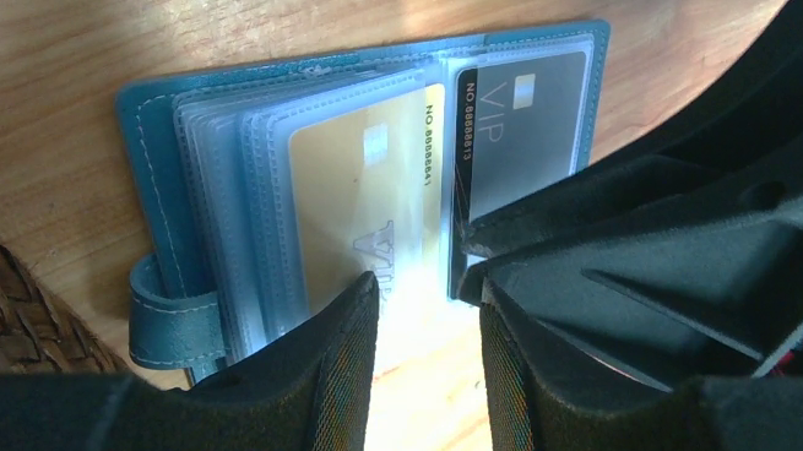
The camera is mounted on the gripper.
Prompt: Is the thin credit card at (357,152) within a radius of 0.069 m around the gripper fingertips?
a: No
b: Yes
Response: b

